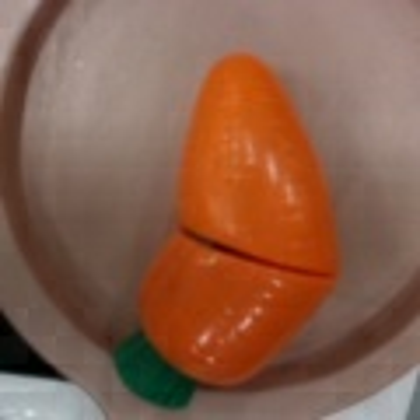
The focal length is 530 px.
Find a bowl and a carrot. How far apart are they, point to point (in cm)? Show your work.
Bowl: at (99, 103), depth ≈ 13.4 cm
Carrot: at (253, 253), depth ≈ 11.4 cm
Gap across the image ≈ 5.2 cm
Depth gap = 13.4 − 11.4 = 2.0 cm
Straight-line distance = √(gap across the image² + depth gap²) = √(5.2² + 2.0²) = 5.6 cm
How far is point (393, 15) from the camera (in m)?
0.131
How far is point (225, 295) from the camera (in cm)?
11.5
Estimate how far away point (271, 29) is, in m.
0.134
